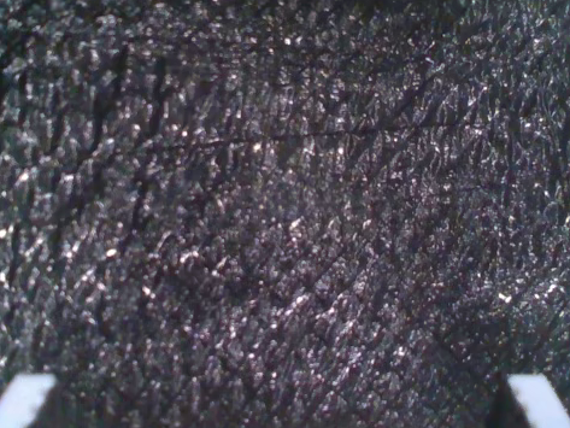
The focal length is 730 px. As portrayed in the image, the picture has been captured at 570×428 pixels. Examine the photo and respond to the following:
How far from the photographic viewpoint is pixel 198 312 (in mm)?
226

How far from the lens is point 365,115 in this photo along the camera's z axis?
0.832ft

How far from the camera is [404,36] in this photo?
0.266m

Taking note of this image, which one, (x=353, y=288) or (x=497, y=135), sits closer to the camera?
(x=353, y=288)

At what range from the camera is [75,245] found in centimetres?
22.3

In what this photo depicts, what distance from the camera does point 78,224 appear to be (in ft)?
0.735

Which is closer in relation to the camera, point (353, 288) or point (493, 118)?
point (353, 288)

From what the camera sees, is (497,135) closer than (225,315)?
No

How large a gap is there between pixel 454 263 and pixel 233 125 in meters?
0.087

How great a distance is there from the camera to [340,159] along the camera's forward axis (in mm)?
247

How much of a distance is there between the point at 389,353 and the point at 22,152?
0.130 m

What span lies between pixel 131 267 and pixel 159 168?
0.106 feet

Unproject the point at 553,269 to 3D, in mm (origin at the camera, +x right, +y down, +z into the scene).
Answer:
(93, 19, 256)

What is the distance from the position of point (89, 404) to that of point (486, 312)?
12.9cm

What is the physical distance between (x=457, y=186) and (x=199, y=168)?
0.090 m

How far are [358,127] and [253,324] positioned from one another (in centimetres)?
7.7

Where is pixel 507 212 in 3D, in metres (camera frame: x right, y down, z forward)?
(0.078, 0.000, 0.257)

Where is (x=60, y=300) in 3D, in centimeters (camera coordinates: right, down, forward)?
(-6.6, 2.5, 22.0)

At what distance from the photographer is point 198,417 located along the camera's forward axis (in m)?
0.222

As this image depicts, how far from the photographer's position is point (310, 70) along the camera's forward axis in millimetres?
253

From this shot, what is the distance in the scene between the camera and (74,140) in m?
0.229
